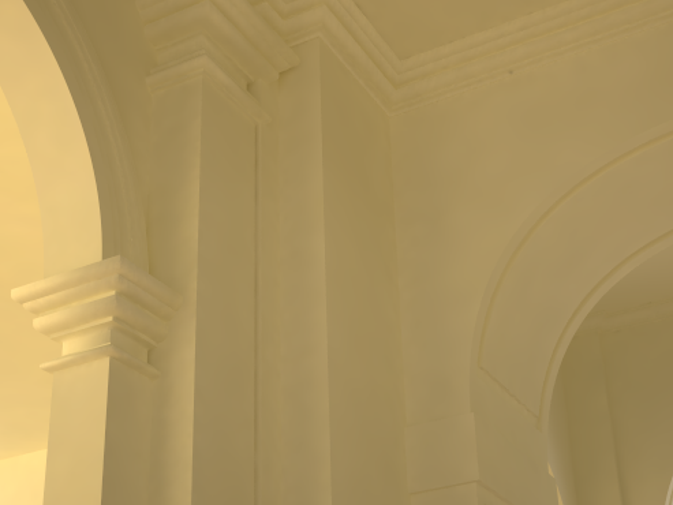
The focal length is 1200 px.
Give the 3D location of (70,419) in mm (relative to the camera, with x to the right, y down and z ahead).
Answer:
(-1285, 809, 5748)

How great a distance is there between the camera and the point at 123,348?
5961 millimetres

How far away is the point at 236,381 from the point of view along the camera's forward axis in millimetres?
6296

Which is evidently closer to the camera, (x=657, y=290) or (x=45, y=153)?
(x=45, y=153)

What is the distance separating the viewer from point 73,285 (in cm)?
593

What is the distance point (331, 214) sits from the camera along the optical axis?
7.11 meters

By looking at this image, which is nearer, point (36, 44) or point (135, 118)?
point (36, 44)

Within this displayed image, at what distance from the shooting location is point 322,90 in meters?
7.50

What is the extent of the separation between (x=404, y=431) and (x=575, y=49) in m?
2.74

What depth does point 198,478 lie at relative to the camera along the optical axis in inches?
226

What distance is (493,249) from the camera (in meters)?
7.54

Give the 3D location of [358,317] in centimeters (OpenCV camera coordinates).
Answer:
(13, 39, 707)

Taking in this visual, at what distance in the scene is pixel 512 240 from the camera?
24.7ft

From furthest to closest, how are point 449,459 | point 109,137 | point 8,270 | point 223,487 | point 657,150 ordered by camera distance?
point 8,270 → point 657,150 → point 449,459 → point 109,137 → point 223,487

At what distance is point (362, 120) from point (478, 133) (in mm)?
774

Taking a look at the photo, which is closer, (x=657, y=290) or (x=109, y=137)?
(x=109, y=137)

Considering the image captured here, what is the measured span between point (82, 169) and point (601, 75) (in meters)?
3.44

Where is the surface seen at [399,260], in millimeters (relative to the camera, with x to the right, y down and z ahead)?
(413, 53, 7864)

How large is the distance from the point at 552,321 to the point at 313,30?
8.41 feet

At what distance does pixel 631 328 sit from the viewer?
38.6 ft

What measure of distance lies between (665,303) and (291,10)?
220 inches

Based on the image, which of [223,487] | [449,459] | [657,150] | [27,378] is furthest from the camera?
[27,378]

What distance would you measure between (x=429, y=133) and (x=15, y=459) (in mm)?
9045
